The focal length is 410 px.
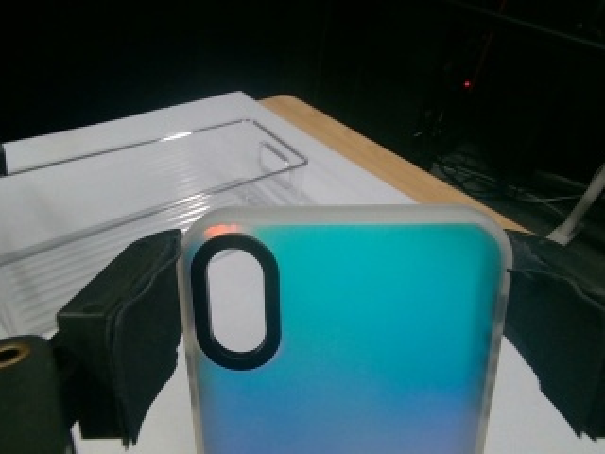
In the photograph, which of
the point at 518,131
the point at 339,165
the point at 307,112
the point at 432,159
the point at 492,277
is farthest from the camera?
the point at 432,159

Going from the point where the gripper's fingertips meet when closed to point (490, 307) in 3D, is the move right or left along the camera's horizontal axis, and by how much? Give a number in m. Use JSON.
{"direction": "right", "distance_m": 0.029}

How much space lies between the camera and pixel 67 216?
0.374 metres

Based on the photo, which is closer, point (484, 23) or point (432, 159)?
point (484, 23)

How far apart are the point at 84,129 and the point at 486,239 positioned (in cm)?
51.8

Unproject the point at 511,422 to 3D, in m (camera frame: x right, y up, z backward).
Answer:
(0.144, -0.135, -0.281)

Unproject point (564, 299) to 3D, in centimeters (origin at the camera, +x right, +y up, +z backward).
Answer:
(4.5, -1.2, -7.0)

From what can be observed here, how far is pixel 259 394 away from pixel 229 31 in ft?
4.015

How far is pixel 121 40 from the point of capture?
946 millimetres

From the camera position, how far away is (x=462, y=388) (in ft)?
0.286

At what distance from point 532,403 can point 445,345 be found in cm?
26.9

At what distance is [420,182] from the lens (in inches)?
20.90

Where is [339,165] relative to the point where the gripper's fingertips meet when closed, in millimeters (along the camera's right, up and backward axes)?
(37, 82, -397)

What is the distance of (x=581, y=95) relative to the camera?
1436mm

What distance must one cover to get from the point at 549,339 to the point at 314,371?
45mm

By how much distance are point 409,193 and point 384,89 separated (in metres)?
1.147

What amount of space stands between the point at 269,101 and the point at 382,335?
0.627 meters

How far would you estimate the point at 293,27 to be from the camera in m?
1.307

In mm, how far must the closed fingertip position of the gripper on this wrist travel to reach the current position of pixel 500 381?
261

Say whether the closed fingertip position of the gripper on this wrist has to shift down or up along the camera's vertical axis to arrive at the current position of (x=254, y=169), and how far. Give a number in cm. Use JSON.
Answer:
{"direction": "up", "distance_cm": 7.0}

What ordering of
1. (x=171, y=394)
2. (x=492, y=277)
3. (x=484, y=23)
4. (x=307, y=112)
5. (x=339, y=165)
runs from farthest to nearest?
(x=484, y=23), (x=307, y=112), (x=339, y=165), (x=171, y=394), (x=492, y=277)

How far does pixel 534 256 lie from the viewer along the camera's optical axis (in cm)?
7.8

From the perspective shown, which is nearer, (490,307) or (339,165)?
(490,307)

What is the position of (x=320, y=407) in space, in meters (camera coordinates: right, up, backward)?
(0.004, -0.039, -0.089)

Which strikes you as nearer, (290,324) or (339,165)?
(290,324)

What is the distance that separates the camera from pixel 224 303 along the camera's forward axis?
12.86 inches

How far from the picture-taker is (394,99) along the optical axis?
5.047 feet
